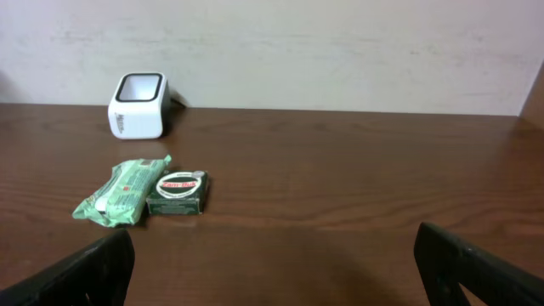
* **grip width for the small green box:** 6.4 centimetres
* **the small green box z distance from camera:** 32.2 centimetres
